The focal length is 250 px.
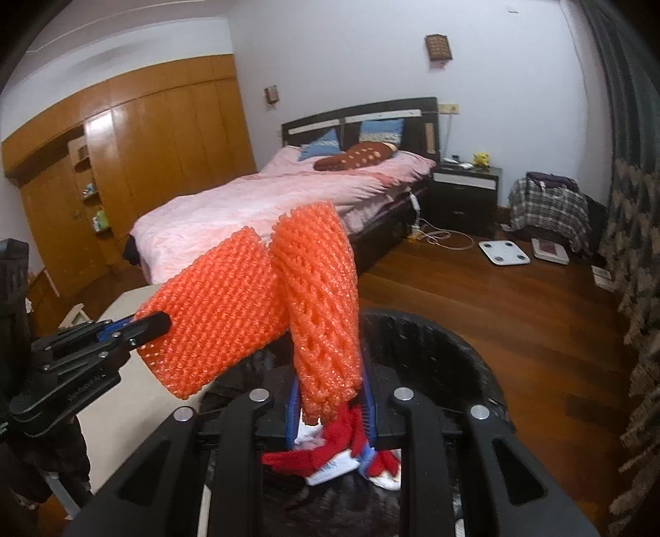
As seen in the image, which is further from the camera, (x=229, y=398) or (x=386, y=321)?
(x=386, y=321)

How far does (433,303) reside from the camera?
111.4 cm

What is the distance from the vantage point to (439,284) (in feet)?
4.020

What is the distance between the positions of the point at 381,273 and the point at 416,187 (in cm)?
73.8

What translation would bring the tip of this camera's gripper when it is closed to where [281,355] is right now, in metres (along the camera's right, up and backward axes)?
(-0.072, -0.071, -0.226)

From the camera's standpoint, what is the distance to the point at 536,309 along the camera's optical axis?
2.995 ft

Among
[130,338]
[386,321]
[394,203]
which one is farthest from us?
[394,203]

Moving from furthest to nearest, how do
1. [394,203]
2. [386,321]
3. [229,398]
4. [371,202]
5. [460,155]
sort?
[460,155] > [394,203] > [371,202] > [386,321] > [229,398]

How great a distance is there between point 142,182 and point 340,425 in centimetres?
341.8

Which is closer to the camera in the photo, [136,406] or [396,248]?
[136,406]

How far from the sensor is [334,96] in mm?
2091

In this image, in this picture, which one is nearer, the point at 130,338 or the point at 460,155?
the point at 130,338

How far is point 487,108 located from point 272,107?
2582 millimetres

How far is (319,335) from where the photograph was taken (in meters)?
0.100

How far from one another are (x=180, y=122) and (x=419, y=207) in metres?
3.139

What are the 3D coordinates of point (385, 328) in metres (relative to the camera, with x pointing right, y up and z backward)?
(0.079, -0.067, -0.356)

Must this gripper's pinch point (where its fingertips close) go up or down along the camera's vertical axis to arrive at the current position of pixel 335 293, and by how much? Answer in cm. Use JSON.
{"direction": "up", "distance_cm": 3.1}

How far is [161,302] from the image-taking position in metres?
0.168

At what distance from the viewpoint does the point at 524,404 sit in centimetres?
59.0

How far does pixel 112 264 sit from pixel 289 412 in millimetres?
3673

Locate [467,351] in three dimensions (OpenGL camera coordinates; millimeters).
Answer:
(166, -84, -266)

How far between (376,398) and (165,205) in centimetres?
223.2

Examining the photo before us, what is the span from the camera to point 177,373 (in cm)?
15.9

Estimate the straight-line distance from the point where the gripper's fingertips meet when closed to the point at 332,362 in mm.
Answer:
35

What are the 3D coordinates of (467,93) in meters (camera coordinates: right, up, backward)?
(1.053, 1.439, -1.320)

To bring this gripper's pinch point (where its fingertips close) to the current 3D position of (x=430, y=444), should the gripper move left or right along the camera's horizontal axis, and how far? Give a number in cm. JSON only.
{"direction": "right", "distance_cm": 2.7}

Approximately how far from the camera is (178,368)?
0.524ft
